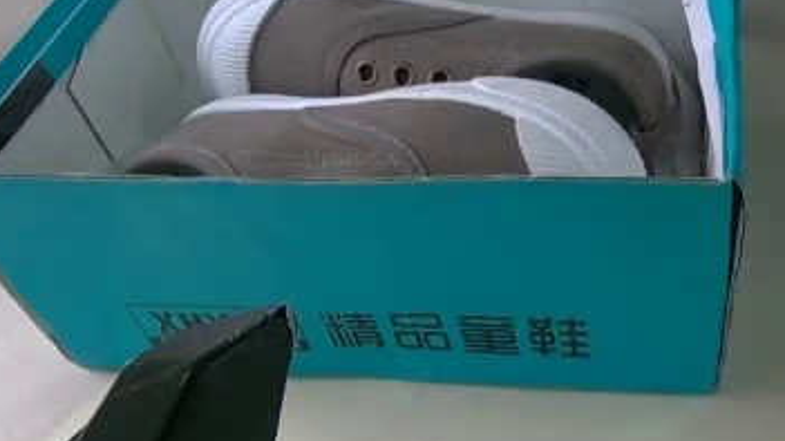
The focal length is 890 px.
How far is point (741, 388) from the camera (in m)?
0.24
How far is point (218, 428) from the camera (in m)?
0.08
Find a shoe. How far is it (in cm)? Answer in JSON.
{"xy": [490, 126], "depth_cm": 23.7}
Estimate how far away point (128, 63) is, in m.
0.30
